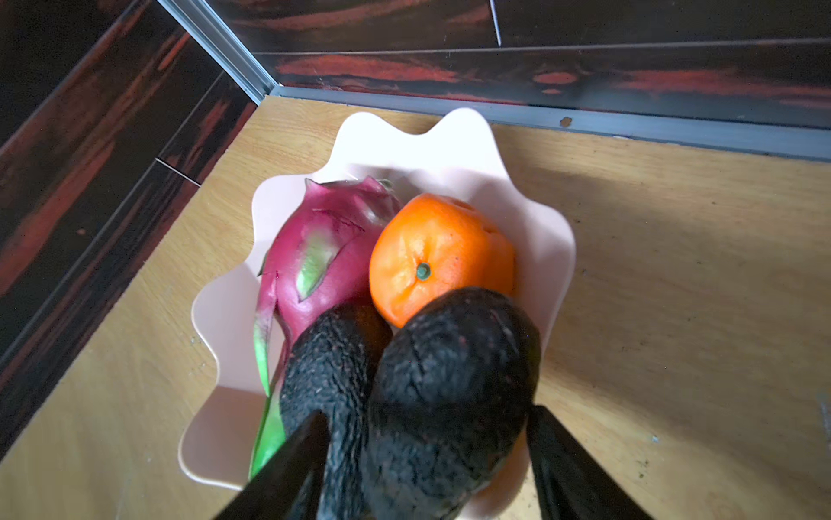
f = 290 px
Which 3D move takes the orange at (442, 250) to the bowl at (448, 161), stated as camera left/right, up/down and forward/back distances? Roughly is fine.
Right: 10 millimeters, up: 58 millimeters and forward: 74 millimeters

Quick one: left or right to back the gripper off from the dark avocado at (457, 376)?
Left

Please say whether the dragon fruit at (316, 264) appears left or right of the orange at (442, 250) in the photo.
Left

